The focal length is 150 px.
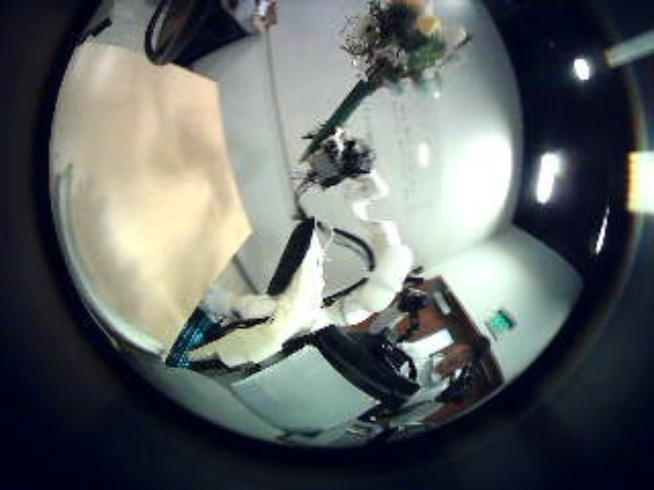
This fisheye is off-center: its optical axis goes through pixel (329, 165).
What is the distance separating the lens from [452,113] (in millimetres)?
1047

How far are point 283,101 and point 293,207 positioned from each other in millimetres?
787

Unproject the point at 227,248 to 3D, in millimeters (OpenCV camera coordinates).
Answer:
(-409, 333, 505)

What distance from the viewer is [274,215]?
3.787 ft

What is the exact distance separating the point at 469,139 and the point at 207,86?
1.891 metres

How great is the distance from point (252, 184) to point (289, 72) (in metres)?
0.880

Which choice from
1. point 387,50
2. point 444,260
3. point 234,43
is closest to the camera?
point 387,50

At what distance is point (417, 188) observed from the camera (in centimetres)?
114.1

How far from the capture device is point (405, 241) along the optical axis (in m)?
1.225

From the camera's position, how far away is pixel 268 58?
3.152 ft

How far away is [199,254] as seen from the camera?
1.164 feet

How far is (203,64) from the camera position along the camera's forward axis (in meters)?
0.935

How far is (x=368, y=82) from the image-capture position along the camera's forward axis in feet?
0.986

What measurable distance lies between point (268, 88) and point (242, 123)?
32.3cm

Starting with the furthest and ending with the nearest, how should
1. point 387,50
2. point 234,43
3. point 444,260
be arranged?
point 444,260 > point 234,43 > point 387,50

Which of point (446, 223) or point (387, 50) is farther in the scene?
point (446, 223)

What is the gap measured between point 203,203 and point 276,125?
2.426 feet

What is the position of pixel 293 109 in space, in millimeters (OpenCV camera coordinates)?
(-252, -395, 1030)

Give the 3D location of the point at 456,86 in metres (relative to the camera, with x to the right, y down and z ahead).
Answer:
(1.123, -0.696, 1.009)

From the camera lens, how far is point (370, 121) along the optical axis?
1.055m

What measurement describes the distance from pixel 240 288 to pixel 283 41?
7.387ft

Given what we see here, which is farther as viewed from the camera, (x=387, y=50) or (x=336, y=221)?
(x=336, y=221)

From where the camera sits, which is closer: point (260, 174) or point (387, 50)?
point (387, 50)
